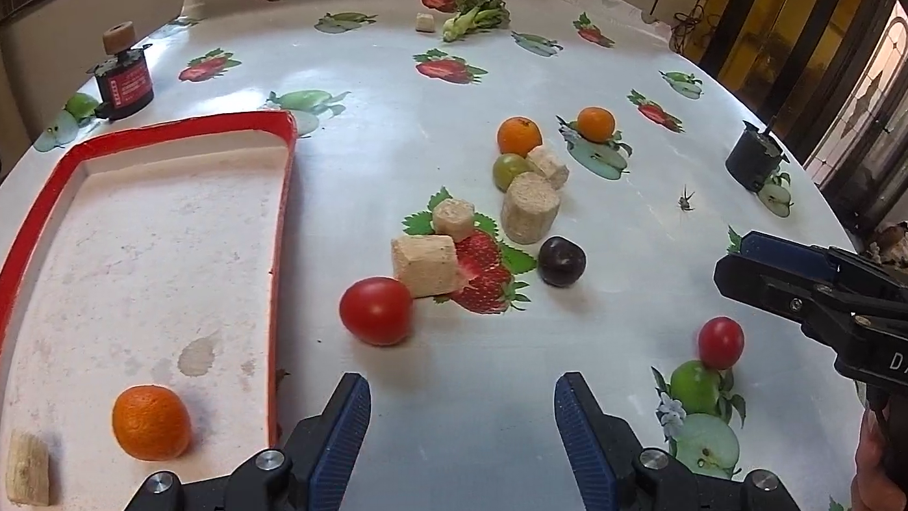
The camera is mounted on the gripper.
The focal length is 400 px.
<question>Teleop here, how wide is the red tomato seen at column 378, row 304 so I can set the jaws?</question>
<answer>0.033 m</answer>
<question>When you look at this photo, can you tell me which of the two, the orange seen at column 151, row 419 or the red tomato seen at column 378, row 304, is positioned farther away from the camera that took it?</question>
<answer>the red tomato</answer>
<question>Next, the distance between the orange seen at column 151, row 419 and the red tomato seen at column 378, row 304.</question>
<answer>0.111 m</answer>
